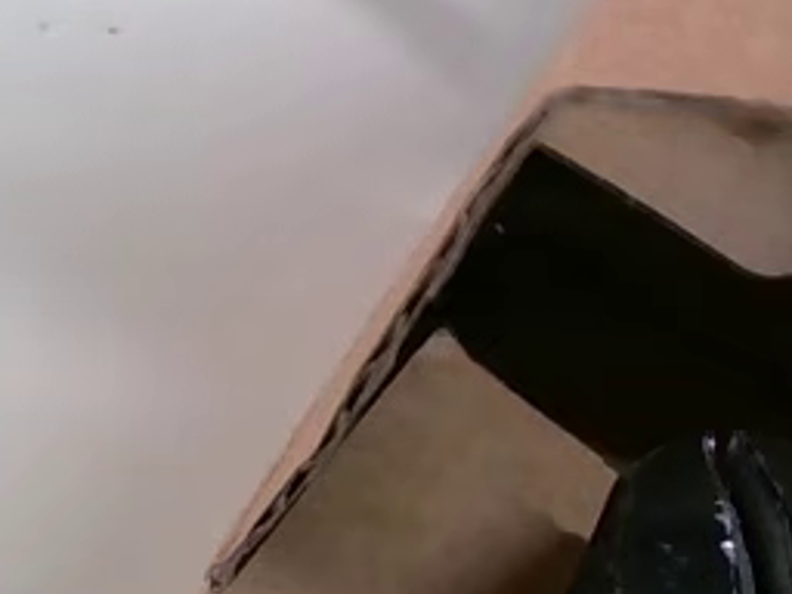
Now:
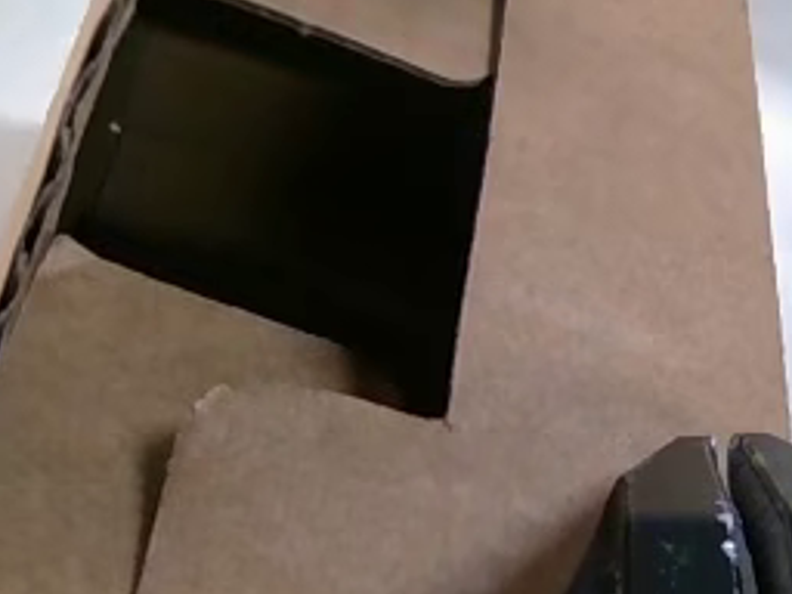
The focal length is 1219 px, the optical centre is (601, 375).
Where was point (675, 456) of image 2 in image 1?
on the gripper
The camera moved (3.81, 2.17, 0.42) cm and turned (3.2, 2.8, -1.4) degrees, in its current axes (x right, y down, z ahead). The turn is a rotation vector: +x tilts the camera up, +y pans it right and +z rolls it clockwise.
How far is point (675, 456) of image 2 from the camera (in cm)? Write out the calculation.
Same point in image 1: it moves with the camera, so can't triangulate
Depth by eye ≈ 9.1 cm
